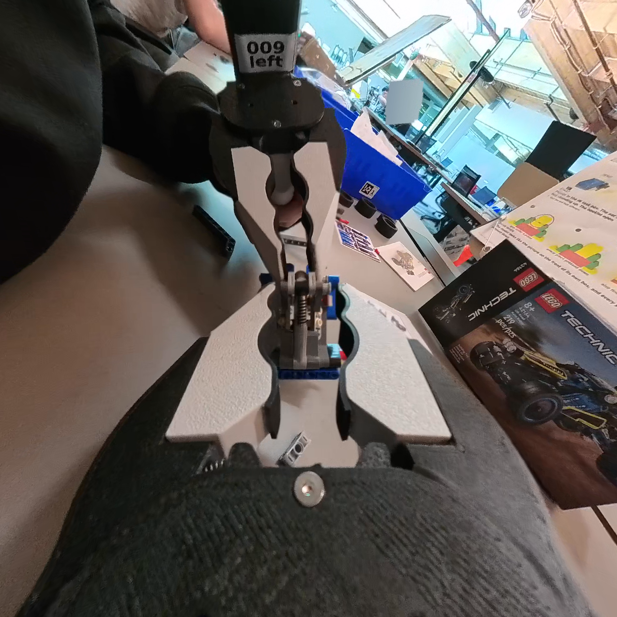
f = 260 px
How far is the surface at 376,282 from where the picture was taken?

15 inches

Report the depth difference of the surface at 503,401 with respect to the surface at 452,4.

-164 inches

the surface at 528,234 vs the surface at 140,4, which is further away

The surface at 140,4

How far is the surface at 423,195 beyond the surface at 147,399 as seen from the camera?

22 inches

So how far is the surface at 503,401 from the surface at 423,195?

20 inches

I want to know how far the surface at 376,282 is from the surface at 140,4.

48 inches

